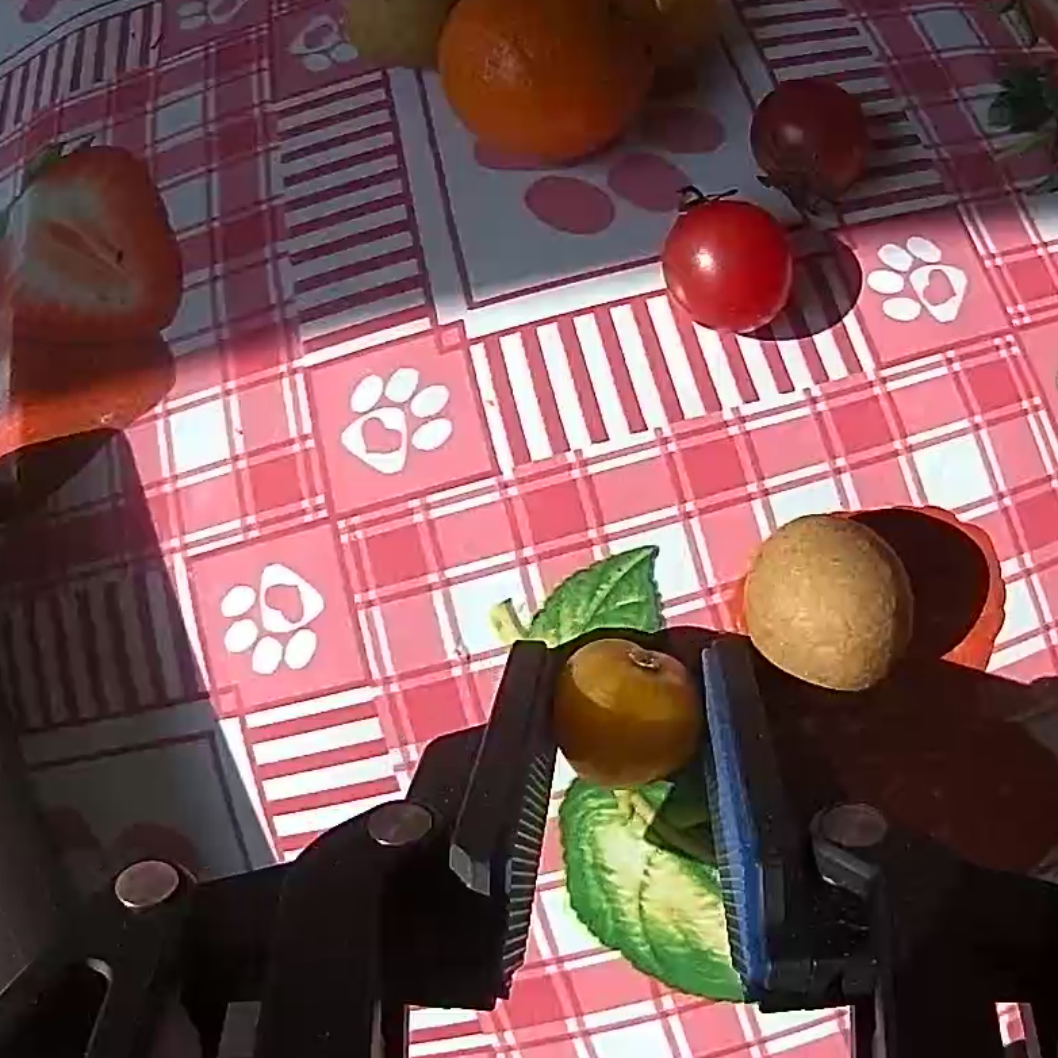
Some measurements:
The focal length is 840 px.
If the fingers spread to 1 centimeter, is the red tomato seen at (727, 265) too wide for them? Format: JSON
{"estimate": true}
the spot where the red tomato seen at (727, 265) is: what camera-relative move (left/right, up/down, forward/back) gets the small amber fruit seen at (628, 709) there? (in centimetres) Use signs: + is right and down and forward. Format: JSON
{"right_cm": 1.6, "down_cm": -6.4, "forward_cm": 2.2}
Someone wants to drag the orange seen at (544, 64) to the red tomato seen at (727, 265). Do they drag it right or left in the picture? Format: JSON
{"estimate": "right"}
